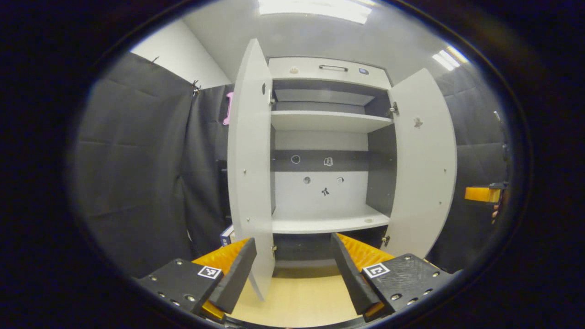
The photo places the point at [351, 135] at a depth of 0.70m.
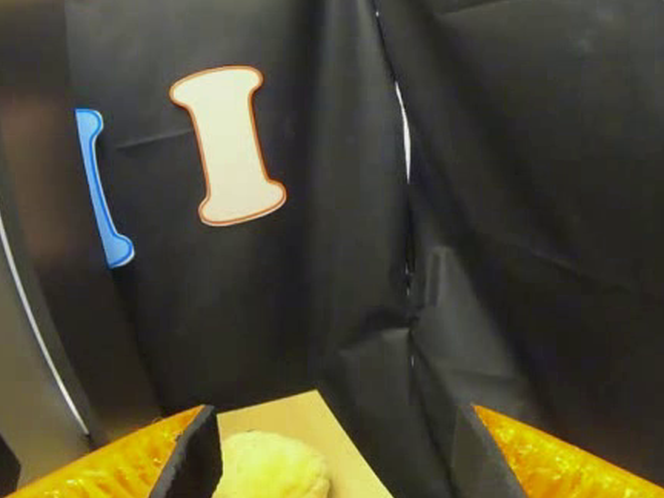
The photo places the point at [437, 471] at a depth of 0.98m.
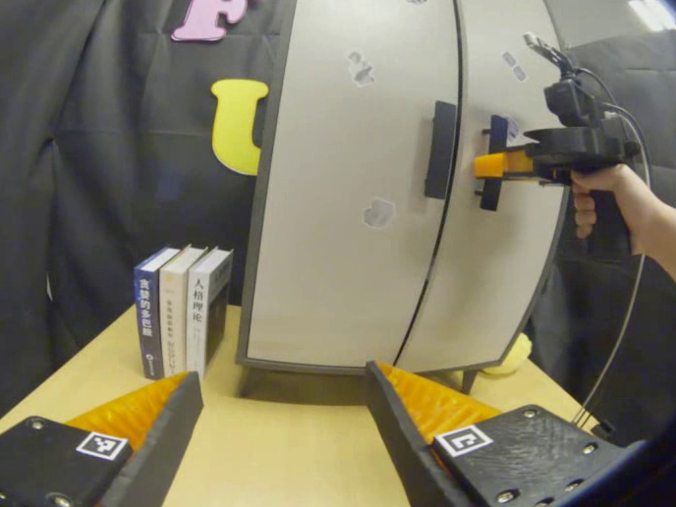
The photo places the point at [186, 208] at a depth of 0.81m.
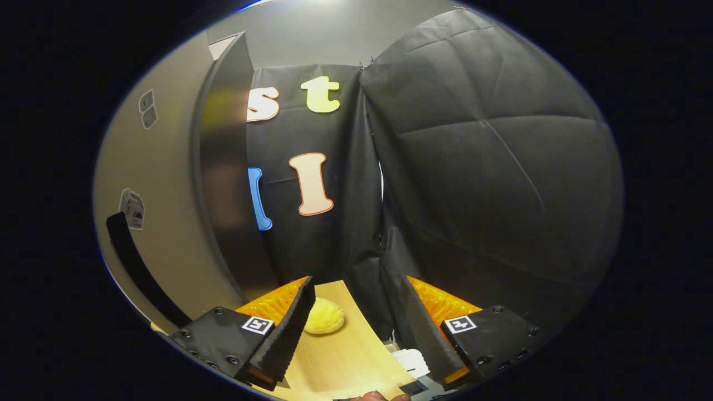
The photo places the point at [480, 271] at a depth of 0.37m.
